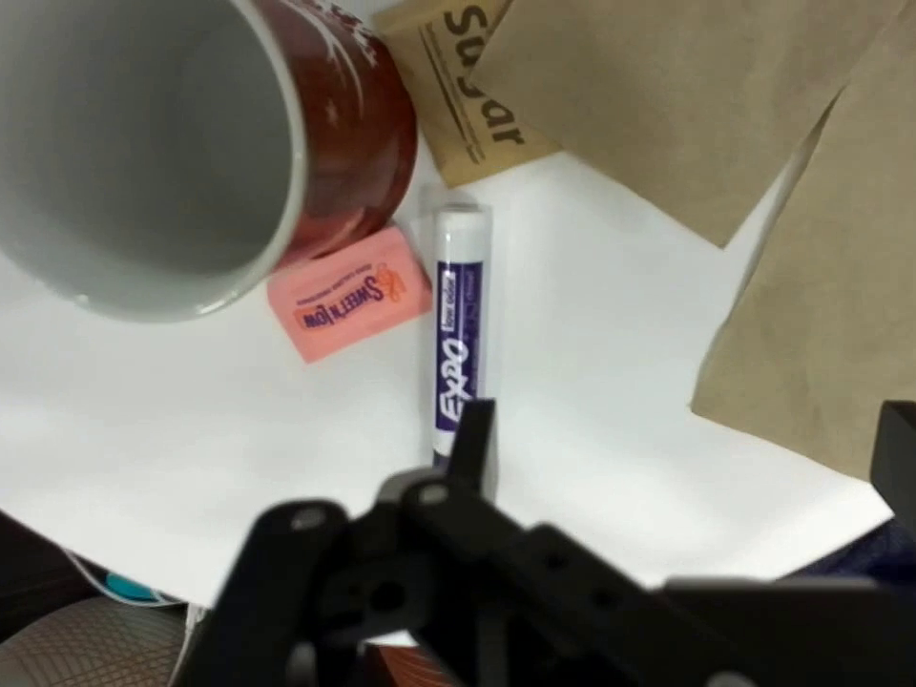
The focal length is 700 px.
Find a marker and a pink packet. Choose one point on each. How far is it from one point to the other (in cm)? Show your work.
Marker: at (464, 220), depth ≈ 24.9 cm
Pink packet: at (349, 294), depth ≈ 26.0 cm
Offset in the image plane ≈ 5.1 cm
Depth offset = 26.0 - 24.9 = 1.1 cm
Distance = √(offset in the image plane² + depth offset²) = √(5.1² + 1.1²) = 5.2 cm
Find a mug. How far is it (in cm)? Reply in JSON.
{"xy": [179, 139], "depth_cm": 23.1}
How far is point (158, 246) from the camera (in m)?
0.20
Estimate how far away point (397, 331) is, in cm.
27.1
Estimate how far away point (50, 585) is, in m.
1.23
